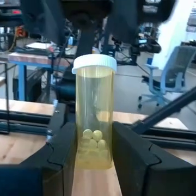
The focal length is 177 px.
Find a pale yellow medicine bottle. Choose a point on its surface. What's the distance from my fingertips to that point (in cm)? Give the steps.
Where the fingertips would meet: at (96, 130), depth ≈ 11.0 cm
Pale yellow medicine bottle: at (94, 103), depth ≈ 10.3 cm
Forward = object depth − fingertip depth = 10.3 − 11.0 = -0.7 cm
Right of the fingertips ≈ -0.1 cm
Down from the fingertips ≈ -1.7 cm
Straight-line distance = √(forward² + right² + down²) = √((-0.7)² + (-0.1)² + (-1.7)²) = 1.8 cm
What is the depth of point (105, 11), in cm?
16.9
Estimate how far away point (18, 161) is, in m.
0.356
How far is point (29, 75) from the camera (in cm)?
162.6
